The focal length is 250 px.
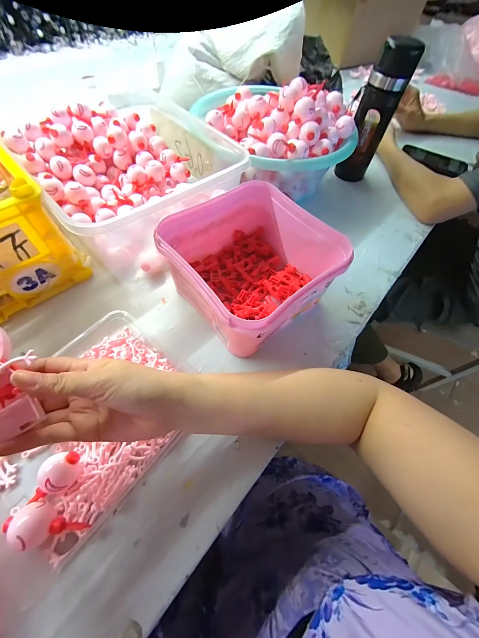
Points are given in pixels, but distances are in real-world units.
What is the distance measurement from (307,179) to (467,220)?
73.7 centimetres

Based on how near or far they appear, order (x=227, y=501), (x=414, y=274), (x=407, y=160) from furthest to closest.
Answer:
(x=414, y=274)
(x=407, y=160)
(x=227, y=501)

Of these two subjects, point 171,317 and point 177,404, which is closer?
point 177,404

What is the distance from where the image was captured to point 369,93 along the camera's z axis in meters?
0.47

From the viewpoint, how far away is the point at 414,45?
1.350ft

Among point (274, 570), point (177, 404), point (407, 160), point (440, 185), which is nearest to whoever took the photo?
point (177, 404)

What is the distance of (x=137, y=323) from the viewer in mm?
348

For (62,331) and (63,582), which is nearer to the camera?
(63,582)

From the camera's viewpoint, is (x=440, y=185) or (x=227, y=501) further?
(x=440, y=185)

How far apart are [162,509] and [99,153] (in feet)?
1.89

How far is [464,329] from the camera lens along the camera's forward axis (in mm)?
733

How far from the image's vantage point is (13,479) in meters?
0.26

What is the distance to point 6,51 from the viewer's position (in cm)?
85.9

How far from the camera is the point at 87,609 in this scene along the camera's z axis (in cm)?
21.7

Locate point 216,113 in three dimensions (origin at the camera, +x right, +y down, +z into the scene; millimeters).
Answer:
(-43, -377, 460)

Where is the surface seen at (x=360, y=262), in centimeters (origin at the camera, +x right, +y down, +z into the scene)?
(22.0, -10.3, 45.7)

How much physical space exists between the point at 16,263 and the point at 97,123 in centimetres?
33.7

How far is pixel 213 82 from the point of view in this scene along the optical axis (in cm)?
63.8

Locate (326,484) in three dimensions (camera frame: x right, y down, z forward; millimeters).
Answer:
(178, 340, 513)

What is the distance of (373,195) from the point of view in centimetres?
56.2

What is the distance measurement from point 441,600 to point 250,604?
239 millimetres

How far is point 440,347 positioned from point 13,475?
1.46 metres

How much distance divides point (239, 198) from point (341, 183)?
33.7cm
